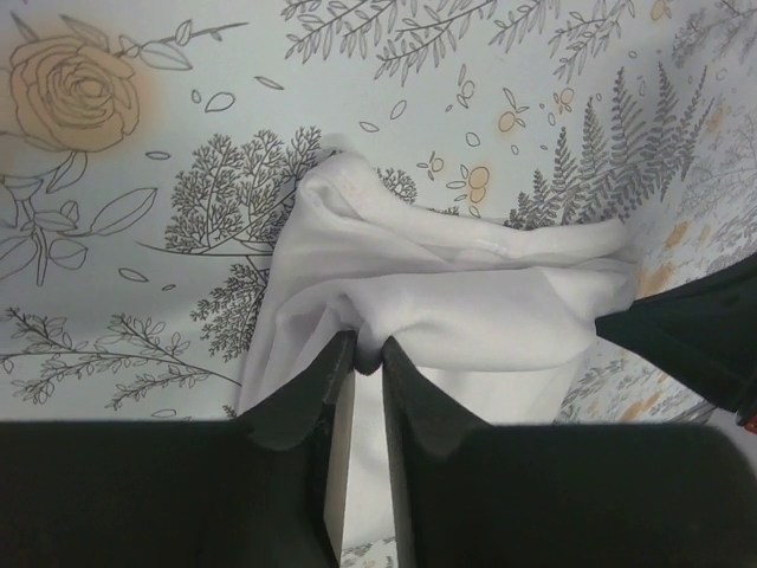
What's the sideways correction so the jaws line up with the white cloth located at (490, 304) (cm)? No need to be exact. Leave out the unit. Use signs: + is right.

5

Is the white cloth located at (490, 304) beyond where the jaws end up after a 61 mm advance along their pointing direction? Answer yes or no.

No

